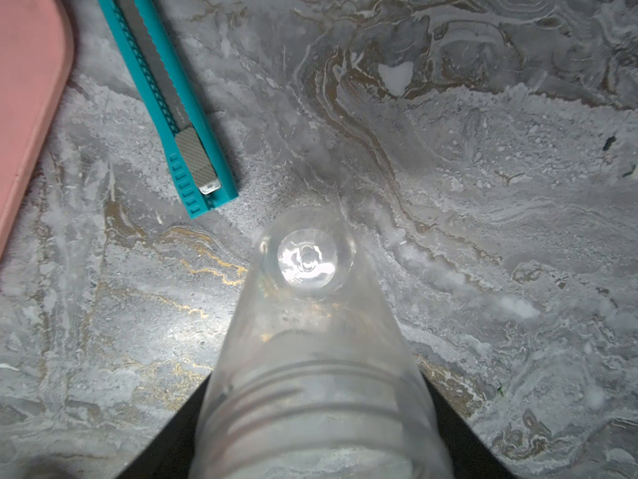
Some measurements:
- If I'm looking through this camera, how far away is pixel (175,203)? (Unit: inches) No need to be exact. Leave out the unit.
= 7
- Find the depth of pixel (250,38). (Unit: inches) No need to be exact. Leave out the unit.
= 6
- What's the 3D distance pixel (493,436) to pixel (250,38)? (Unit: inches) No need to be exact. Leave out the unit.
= 13
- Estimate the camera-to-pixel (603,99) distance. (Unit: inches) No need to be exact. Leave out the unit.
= 7
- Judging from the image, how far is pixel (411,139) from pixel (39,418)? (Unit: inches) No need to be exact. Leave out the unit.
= 13
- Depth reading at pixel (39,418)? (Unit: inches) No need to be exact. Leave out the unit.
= 8
